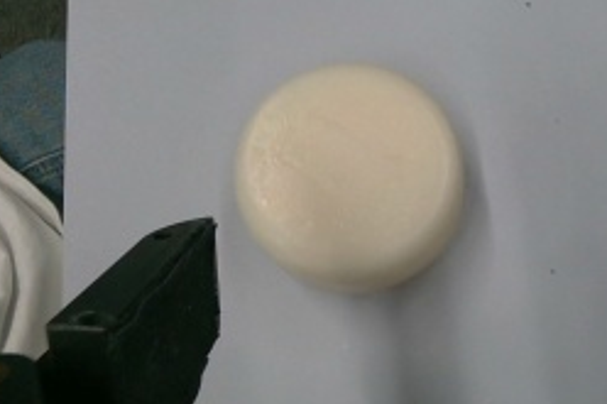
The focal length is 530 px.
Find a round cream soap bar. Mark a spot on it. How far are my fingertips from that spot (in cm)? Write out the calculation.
Where the fingertips would meet: pixel (405, 238), depth ≈ 11.2 cm
Round cream soap bar: pixel (348, 170), depth ≈ 14.4 cm
Ahead = object depth - fingertip depth = 14.4 - 11.2 = 3.2 cm
Right of the fingertips ≈ -1.3 cm
Down from the fingertips ≈ -1.7 cm
Distance = √(ahead² + right² + down²) = √(3.2² + (-1.3)² + (-1.7)²) = 3.8 cm
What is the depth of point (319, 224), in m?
0.141
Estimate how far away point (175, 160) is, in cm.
18.6
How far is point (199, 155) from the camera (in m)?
0.186
